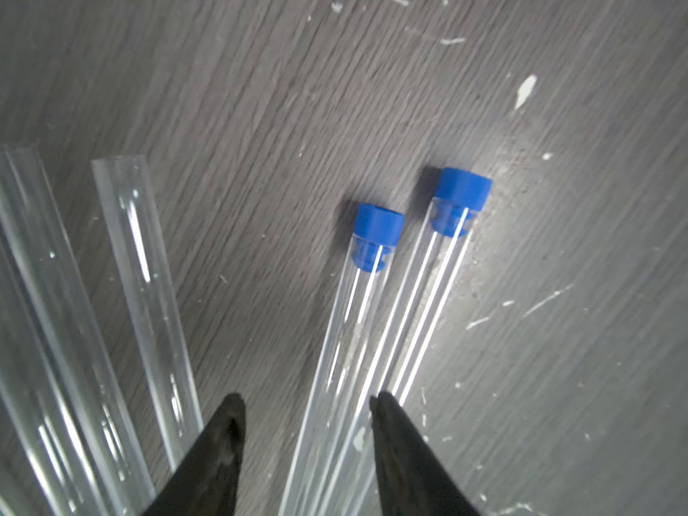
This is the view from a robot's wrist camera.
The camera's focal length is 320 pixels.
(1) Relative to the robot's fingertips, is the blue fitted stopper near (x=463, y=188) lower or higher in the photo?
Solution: higher
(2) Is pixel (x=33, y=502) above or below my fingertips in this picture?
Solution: below
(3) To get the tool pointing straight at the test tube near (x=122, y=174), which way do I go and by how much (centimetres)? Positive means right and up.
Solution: -6.1, 5.6
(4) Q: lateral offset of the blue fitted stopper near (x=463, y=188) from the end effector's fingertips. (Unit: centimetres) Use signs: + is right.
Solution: 5.2
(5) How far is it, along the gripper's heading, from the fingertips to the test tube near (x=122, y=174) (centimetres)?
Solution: 4.5
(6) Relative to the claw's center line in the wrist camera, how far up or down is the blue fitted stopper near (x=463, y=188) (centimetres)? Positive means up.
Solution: 5.5
